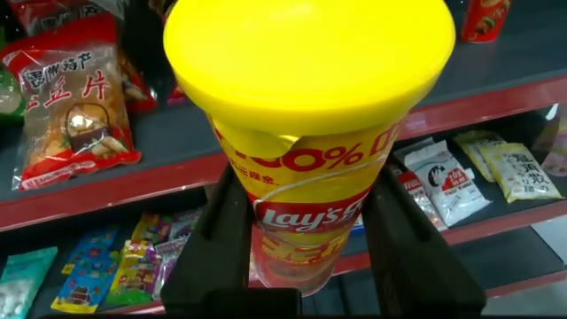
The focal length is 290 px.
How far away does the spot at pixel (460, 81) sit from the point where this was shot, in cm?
Around 41.4 cm

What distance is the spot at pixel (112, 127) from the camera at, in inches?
Around 16.2 in

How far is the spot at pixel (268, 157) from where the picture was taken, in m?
Around 0.065 m

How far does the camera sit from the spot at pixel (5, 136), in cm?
Around 53.2 cm

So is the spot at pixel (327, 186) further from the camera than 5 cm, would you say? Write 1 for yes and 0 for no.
1

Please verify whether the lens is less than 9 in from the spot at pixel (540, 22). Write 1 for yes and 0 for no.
0

